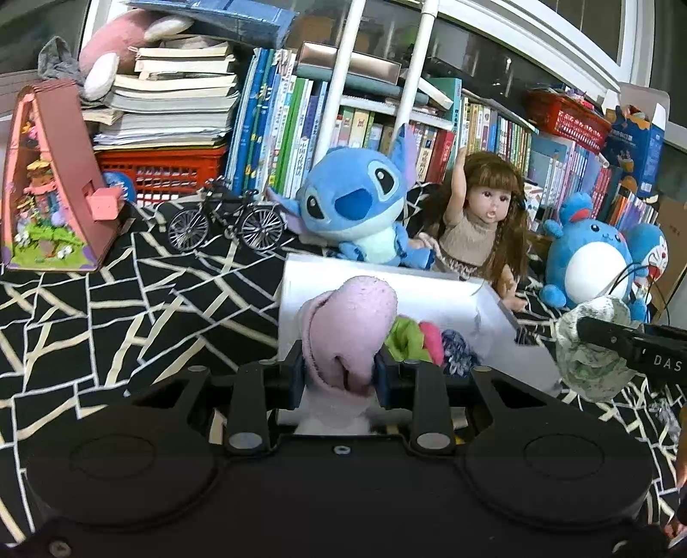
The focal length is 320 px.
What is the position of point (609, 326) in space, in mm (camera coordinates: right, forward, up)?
(195, 170, -41)

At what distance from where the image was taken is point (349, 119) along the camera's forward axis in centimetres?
46.8

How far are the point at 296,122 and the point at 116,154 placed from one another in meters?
0.28

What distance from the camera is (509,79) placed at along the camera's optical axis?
66.6 centimetres

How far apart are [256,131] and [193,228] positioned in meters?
0.17

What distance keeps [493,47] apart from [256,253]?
29.54 inches

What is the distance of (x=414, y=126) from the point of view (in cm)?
48.8

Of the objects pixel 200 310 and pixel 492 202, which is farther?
pixel 492 202

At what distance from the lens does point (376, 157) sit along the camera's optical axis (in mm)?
398

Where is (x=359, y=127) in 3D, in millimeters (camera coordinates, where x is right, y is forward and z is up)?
(28, 474, 228)

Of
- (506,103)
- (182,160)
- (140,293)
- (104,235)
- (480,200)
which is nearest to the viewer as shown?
(140,293)

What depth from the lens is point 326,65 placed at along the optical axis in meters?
0.41

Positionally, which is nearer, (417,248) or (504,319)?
(504,319)

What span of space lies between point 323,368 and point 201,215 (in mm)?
355

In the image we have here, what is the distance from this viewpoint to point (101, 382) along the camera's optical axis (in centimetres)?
20.4

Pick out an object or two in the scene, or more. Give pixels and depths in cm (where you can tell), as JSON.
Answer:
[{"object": "pink triangular house model", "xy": [52, 180]}, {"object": "white box", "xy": [429, 292], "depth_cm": 43.4}, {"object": "round blue plush", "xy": [588, 262], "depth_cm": 45.1}, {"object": "toy bicycle", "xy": [228, 219], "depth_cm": 44.0}, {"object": "blue Stitch plush", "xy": [357, 206], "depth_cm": 38.8}, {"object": "pink sock", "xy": [352, 326], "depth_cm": 12.6}]

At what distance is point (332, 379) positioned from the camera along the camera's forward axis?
12.7 cm

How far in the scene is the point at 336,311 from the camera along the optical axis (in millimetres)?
130
